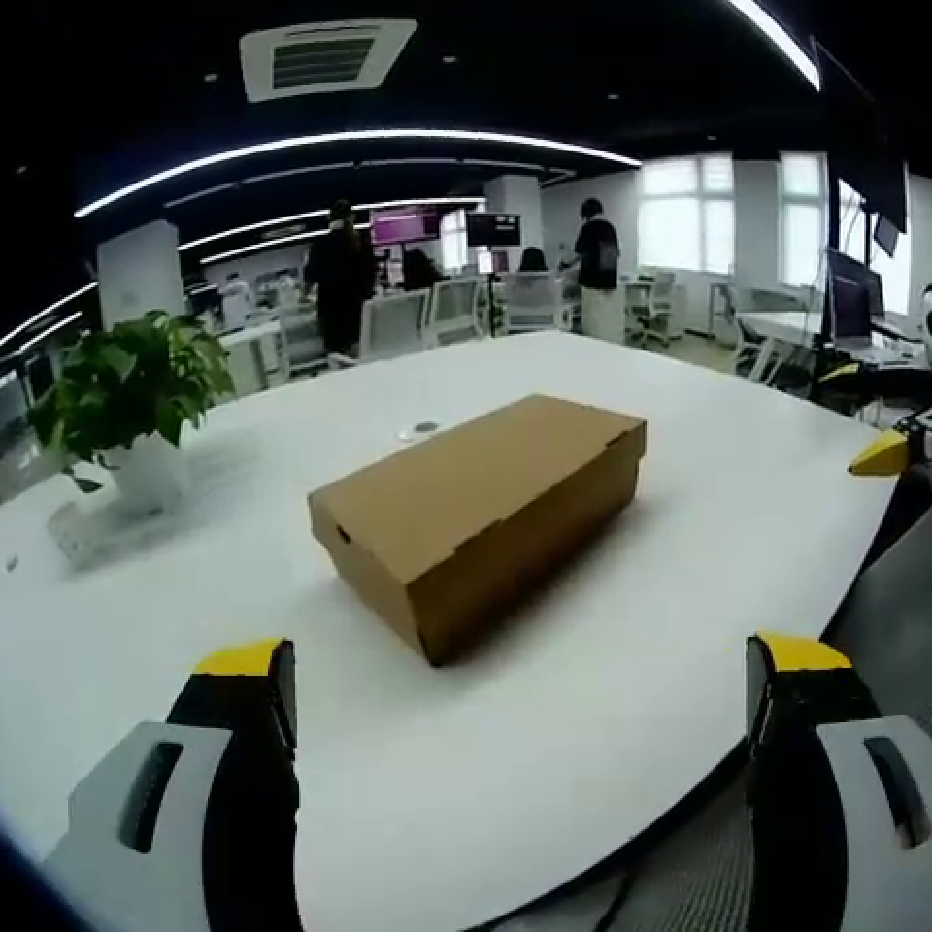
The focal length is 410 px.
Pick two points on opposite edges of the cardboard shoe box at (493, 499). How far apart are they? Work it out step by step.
Actual size ≈ 16.8 cm
Endpoints: (436, 435), (556, 570)
Size in the image = √((556 − 436)² + (570 − 435)²) = 181 px
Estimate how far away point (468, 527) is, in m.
0.27
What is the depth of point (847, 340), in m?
0.76
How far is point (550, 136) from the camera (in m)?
4.08
